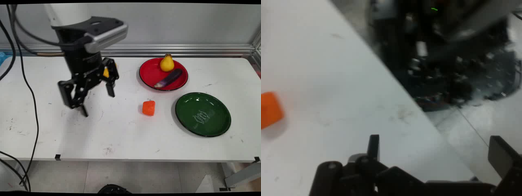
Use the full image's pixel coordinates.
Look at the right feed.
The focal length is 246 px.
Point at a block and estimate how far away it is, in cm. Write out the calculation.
Location: (270, 109)
Edge pixels: (272, 92), (272, 124)
Apparent size = 124 - 92 = 32 px
Physical size ≈ 5.2 cm
Distance from the camera = focal length * physical size / apparent size = 246 * 5.2 / 32 = 40.0 cm
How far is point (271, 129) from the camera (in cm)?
42.3
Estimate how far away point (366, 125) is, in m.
0.441
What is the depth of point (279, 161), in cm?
42.6
